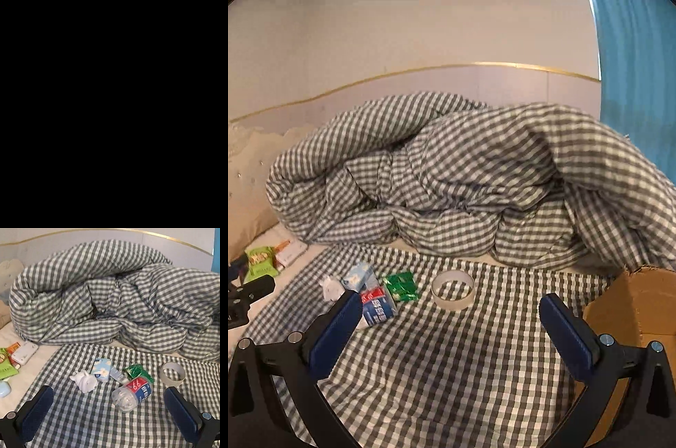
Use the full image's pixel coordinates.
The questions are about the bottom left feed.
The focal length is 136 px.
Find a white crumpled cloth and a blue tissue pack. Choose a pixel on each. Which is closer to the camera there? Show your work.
White crumpled cloth: at (85, 382), depth: about 32.5 cm
Blue tissue pack: at (102, 370), depth: about 37.9 cm
Comparison: 32.5 < 37.9
Closer to the camera: white crumpled cloth
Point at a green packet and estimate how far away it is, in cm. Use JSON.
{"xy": [136, 371], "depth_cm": 38.1}
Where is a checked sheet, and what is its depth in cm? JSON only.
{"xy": [92, 435], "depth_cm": 24.6}
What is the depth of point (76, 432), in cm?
24.6
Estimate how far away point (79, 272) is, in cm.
33.3
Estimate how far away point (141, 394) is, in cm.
28.8
